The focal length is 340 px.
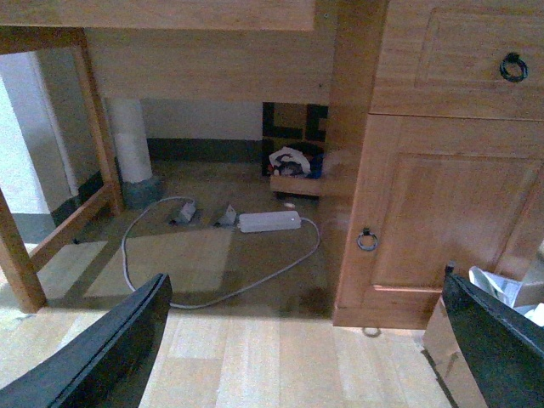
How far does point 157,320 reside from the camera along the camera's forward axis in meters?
0.095

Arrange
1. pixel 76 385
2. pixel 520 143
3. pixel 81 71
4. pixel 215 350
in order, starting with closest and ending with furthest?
pixel 76 385 → pixel 520 143 → pixel 215 350 → pixel 81 71

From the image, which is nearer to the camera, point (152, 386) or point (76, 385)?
point (76, 385)

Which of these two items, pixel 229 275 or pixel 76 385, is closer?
pixel 76 385

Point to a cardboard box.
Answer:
(451, 357)

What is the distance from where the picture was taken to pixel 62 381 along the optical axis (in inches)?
2.37

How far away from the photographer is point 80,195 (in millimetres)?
1116

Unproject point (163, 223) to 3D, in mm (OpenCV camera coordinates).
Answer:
(-380, 52, 1183)

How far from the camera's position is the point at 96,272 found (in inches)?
37.69

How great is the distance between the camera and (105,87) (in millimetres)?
1096

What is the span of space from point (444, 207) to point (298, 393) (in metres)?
0.466

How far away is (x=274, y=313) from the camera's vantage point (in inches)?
33.25

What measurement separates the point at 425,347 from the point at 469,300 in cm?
77.3

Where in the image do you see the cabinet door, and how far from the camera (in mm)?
[441, 212], 653 mm

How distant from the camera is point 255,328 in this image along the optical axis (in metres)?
0.809

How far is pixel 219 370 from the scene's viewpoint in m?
0.715

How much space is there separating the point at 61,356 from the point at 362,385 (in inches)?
29.19

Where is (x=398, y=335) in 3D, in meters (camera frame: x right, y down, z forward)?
(0.293, 0.296, 0.783)

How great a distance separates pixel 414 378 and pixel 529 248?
35.4cm
